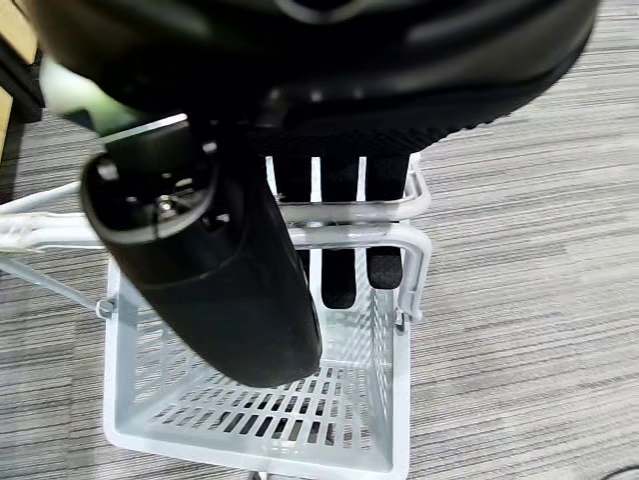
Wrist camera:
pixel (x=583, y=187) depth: 0.753 meters.
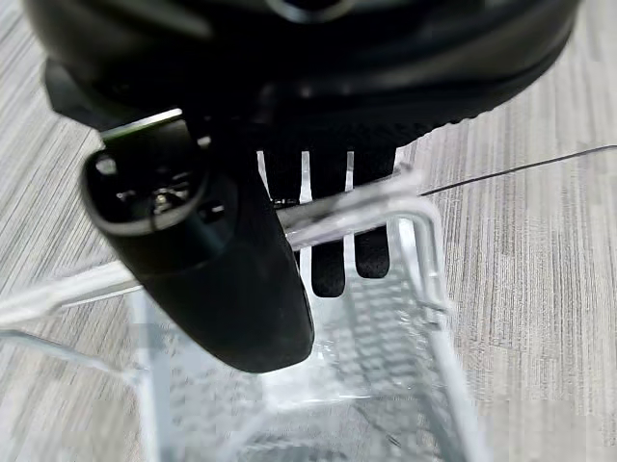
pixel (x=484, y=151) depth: 0.798 meters.
